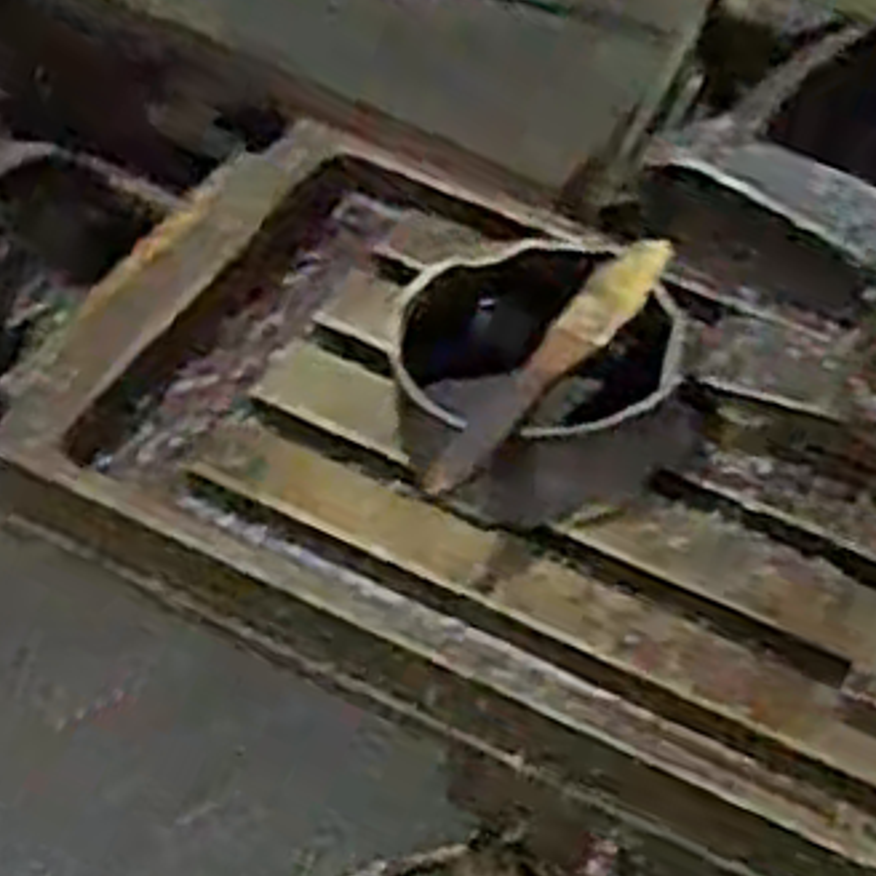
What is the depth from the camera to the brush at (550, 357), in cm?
59.0
